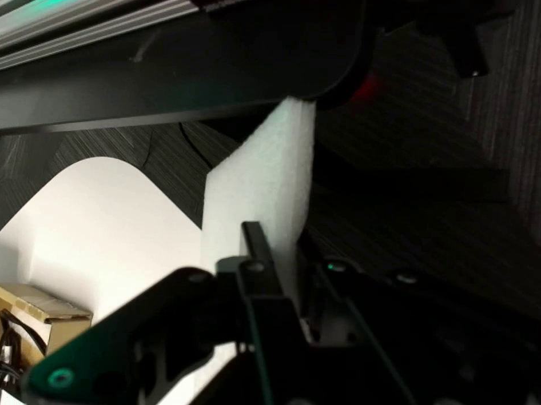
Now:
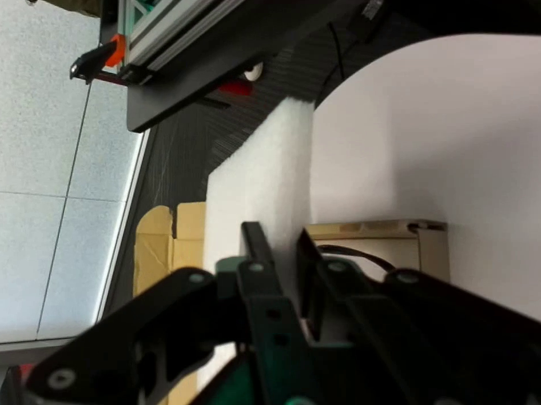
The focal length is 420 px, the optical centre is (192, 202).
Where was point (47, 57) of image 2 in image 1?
out of view
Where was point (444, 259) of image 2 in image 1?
hidden
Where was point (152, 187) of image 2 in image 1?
[7, 144]
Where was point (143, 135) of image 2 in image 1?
hidden
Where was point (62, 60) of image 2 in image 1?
out of view
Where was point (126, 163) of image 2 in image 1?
out of view
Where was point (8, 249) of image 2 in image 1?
out of view
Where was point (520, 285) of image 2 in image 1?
hidden
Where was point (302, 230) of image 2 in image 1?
on the gripper
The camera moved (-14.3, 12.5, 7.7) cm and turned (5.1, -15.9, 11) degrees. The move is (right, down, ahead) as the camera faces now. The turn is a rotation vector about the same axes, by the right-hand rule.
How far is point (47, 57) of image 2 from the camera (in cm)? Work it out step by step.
In image 1: out of view, so can't triangulate
Estimated depth ~ 218.8 cm
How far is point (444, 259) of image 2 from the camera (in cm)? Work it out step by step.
In image 1: hidden, so can't triangulate
Estimated depth ~ 29.4 cm
